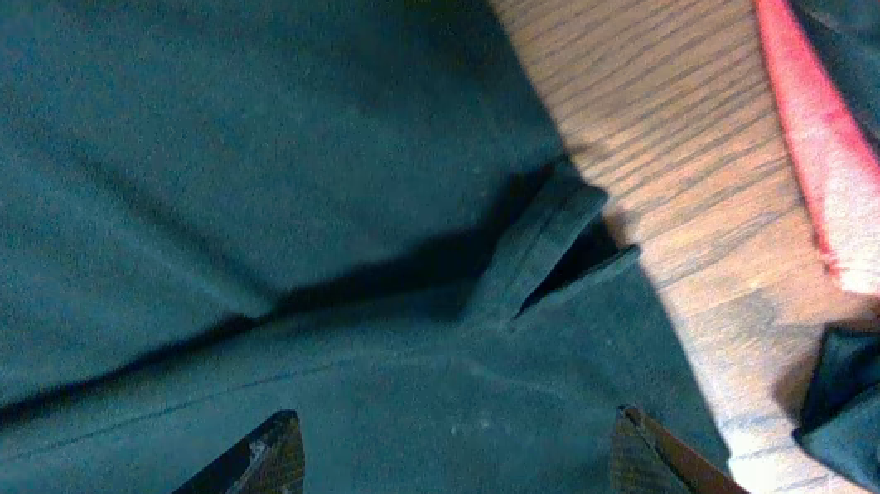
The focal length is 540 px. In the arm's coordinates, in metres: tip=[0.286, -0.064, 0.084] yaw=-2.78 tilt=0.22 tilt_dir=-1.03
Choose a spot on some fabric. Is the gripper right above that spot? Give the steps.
Fabric: at (879, 90)
Spot straight below the gripper: (464, 297)
Gap right in the image: about 0.116 m
Gap up in the image: about 0.068 m
Image right, in the arm's axes = (cos(yaw), sin(yaw)) = (cos(-2.78), sin(-2.78)) = (-0.935, -0.354)
Image up, in the arm's axes = (-sin(yaw), cos(yaw)) = (0.354, -0.935)
Move = gap right * image right + gap up * image up = 0.116 * (-0.935, -0.354) + 0.068 * (0.354, -0.935) = (-0.084, -0.105) m
New position = tip + move = (0.286, -0.064) + (-0.084, -0.105) = (0.202, -0.169) m
Length of the move = sqrt((-0.084)^2 + (-0.105)^2) = 0.134 m
Lined up (within 0.02 m)? 0.134 >= 0.02, so no
